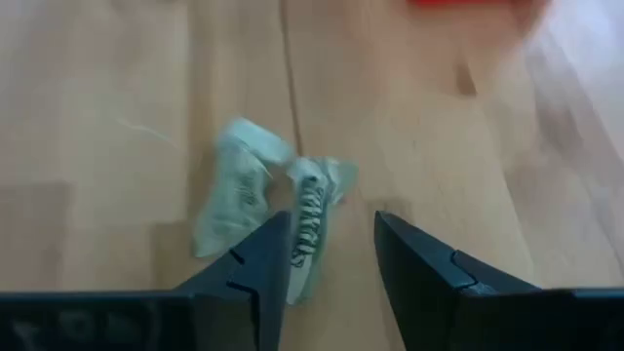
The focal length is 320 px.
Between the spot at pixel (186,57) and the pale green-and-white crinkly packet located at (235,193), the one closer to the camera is the pale green-and-white crinkly packet located at (235,193).
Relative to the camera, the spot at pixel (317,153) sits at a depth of 13.2 cm.
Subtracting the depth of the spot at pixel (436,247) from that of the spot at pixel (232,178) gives 4.1 cm.
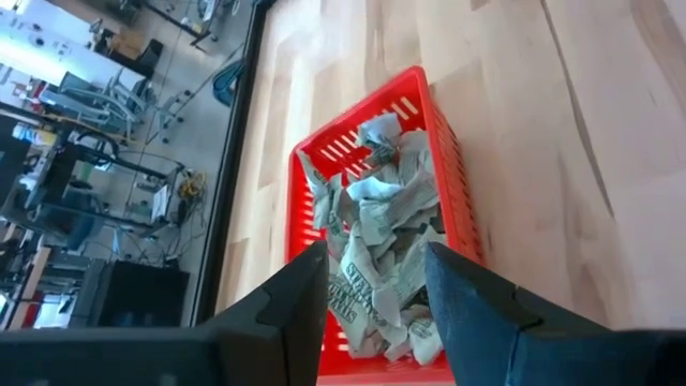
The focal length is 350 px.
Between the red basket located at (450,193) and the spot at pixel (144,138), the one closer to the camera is the red basket located at (450,193).
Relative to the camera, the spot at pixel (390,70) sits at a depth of 29.1 cm.
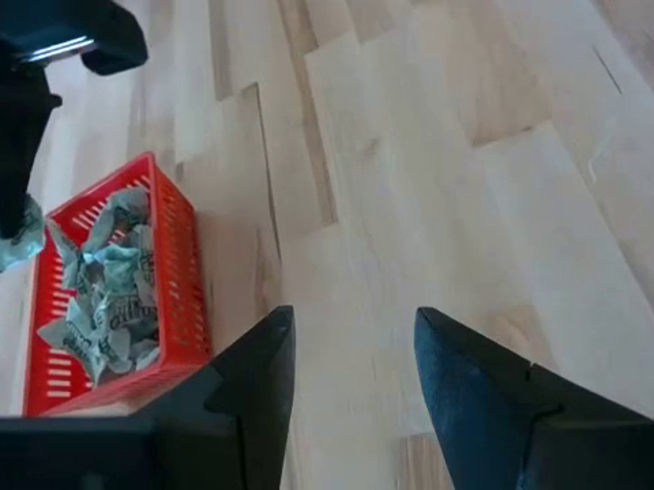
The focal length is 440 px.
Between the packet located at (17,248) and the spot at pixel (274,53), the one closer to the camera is the packet located at (17,248).
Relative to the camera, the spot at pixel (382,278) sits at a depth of 24.9 cm.
